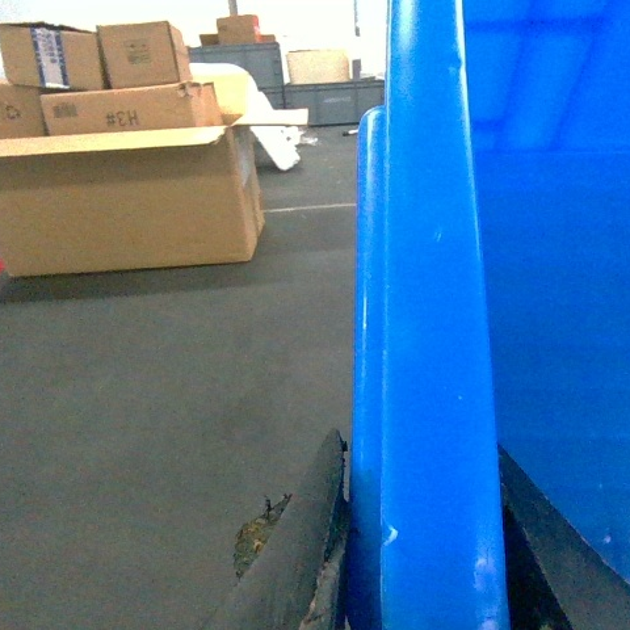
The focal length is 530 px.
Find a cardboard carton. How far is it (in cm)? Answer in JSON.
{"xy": [145, 53], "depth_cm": 92.8}
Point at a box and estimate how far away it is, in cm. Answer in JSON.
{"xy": [45, 55], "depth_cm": 90.7}
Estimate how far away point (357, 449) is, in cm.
7.5
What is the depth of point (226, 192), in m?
0.962
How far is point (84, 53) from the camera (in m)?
0.927
